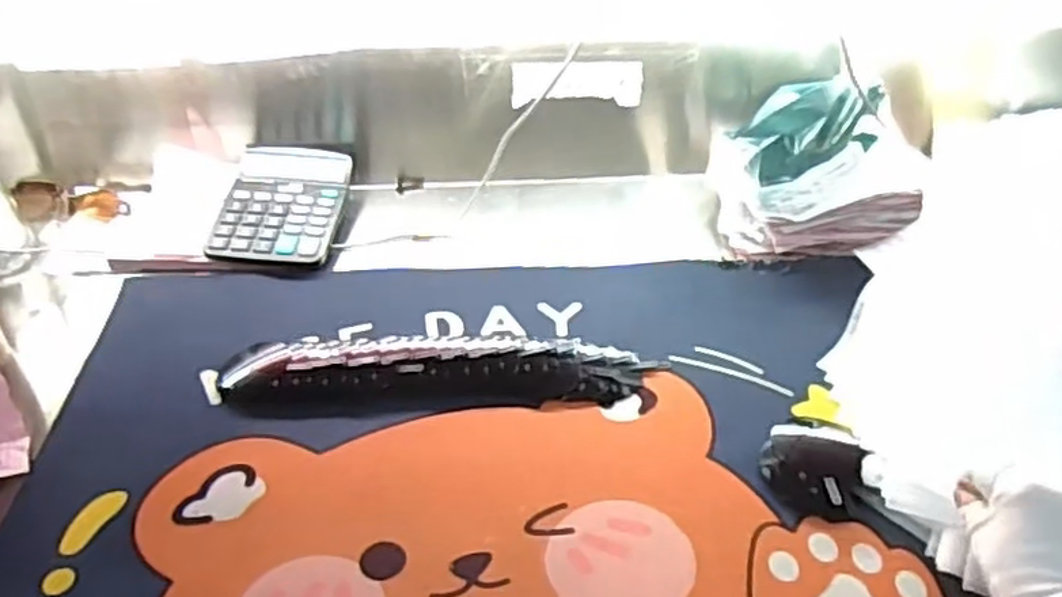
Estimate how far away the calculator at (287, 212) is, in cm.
86.9
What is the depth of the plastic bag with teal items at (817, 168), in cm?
80.2
